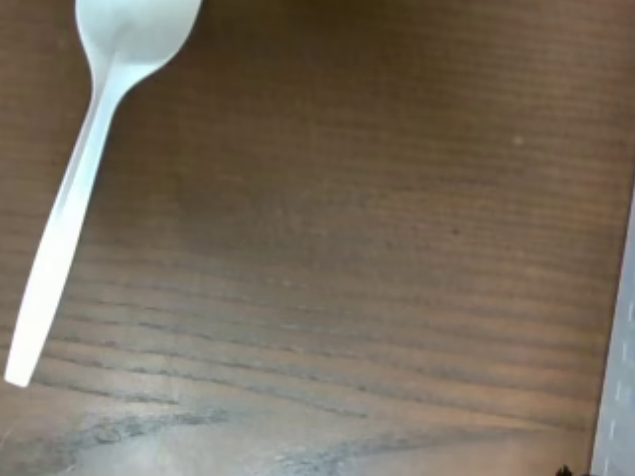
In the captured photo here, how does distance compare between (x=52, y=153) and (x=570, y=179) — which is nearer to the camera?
(x=52, y=153)

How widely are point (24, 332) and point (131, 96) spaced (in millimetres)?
86

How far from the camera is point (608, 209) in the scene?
0.757ft

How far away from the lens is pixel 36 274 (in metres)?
0.204

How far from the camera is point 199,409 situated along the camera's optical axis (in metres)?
0.214

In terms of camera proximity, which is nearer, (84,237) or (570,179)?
(84,237)

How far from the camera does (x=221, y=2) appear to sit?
0.208m

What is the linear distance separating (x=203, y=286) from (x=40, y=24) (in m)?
0.098

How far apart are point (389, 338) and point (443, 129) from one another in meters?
0.072

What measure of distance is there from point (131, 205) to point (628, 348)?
0.171m

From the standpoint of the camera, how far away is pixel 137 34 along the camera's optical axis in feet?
0.656

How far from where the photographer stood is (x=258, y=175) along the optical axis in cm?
21.3

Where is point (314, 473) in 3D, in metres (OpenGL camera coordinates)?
(-0.001, -0.082, -0.221)

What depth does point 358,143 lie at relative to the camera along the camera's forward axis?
217 millimetres

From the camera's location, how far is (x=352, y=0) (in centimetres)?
21.4

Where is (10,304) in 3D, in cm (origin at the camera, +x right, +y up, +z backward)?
(-10.2, -2.2, -20.3)

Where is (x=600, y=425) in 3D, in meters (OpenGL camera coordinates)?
(0.098, -0.066, -0.232)

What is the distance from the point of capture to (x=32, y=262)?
203 millimetres

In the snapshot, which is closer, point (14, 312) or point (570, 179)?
point (14, 312)

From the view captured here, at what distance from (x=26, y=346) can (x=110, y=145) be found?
2.85 inches

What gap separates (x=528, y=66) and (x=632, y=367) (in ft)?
0.344
